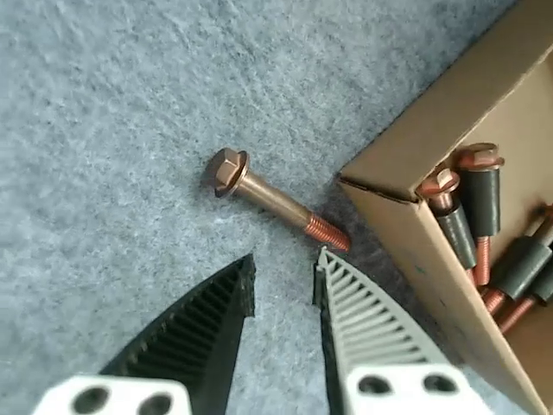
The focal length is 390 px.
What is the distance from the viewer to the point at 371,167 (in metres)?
0.16

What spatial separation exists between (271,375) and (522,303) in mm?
153

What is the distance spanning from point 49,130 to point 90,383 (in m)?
0.10

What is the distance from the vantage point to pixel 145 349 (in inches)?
3.43

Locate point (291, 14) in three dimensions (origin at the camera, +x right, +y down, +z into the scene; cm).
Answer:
(0.6, -7.7, 15.7)

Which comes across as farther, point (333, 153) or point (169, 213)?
point (333, 153)

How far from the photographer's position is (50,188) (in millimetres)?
138

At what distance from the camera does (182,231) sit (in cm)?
15.7

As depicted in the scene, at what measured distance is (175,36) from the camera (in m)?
0.14

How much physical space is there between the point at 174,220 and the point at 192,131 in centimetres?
3.6

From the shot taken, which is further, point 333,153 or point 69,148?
point 333,153

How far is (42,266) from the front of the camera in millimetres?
141

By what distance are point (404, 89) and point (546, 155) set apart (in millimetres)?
103

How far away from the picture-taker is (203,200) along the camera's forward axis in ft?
0.52

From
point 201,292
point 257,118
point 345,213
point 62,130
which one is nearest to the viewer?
point 201,292

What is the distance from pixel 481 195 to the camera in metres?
0.19

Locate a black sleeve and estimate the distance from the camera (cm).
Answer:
[459,229], 18.5 cm

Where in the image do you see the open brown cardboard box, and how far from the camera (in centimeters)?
(432, 252), 14.4 centimeters

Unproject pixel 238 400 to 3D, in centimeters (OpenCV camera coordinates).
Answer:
(-1.7, 8.9, 18.0)
